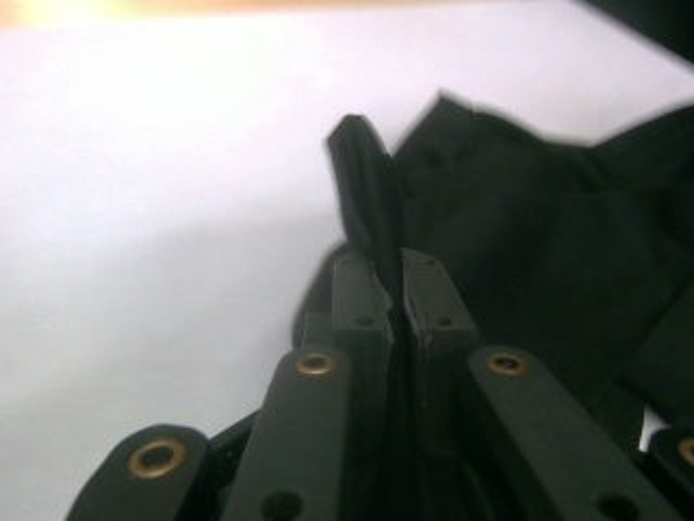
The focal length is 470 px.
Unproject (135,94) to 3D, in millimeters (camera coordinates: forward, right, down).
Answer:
(244, -111, -87)

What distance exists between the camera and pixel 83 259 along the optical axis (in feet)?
0.57

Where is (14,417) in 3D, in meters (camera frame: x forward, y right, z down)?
(0.135, -0.098, 0.046)

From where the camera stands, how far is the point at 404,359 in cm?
8.7

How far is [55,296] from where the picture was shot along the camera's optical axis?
16.2 centimetres

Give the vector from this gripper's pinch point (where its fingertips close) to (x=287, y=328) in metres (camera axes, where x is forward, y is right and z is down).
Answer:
(0.060, -0.030, 0.018)

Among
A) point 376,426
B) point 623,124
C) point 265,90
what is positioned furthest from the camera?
point 623,124

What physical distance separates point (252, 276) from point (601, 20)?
48.4 centimetres

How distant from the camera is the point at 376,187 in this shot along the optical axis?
0.13 metres

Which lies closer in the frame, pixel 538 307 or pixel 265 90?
pixel 538 307

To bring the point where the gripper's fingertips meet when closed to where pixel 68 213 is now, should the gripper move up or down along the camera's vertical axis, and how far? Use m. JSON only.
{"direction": "up", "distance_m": 0.026}

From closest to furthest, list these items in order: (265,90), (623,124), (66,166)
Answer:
(66,166) → (265,90) → (623,124)

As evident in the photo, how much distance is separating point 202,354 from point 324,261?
2.52 inches

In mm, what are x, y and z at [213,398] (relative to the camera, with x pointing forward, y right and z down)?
(152, -43, 45)

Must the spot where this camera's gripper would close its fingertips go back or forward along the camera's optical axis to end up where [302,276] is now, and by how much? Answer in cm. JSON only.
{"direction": "forward", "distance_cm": 7.8}

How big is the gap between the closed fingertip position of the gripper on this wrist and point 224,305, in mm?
82

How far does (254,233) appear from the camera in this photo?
201mm

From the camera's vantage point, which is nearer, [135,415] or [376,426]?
[376,426]

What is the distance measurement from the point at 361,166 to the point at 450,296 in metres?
0.06

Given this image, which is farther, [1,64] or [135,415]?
[1,64]

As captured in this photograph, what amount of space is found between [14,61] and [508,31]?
0.37 m

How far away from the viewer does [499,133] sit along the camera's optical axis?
258mm

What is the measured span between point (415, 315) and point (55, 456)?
0.12 metres

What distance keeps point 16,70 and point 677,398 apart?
1.133 ft

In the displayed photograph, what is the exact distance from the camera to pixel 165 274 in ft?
0.58

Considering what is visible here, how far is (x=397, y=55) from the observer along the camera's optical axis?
13.18 inches

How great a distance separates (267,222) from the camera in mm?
206
